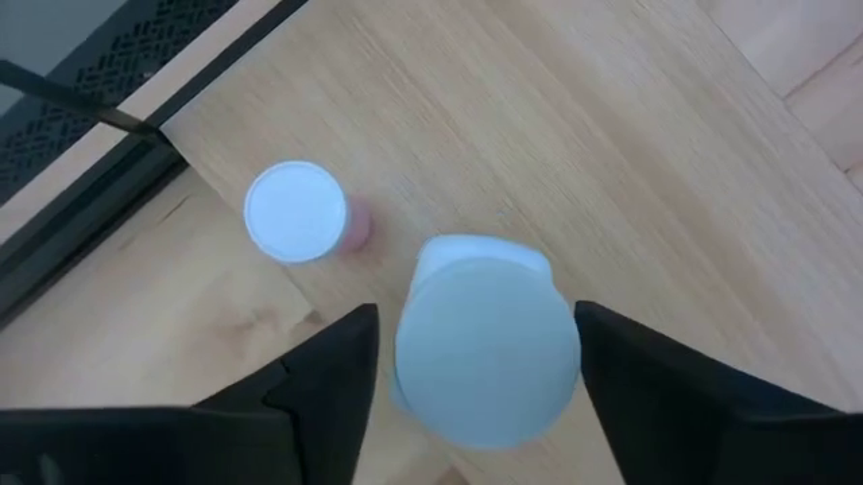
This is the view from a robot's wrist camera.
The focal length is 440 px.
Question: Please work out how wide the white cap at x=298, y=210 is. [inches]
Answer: 1.0

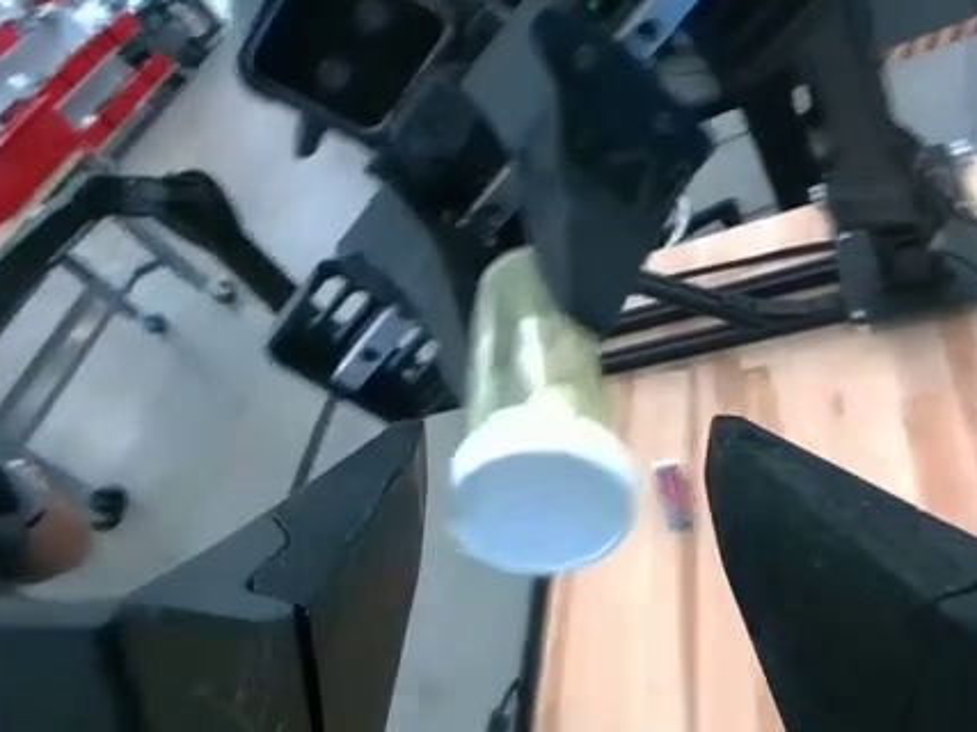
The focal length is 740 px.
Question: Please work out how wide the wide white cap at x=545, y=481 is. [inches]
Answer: 1.1

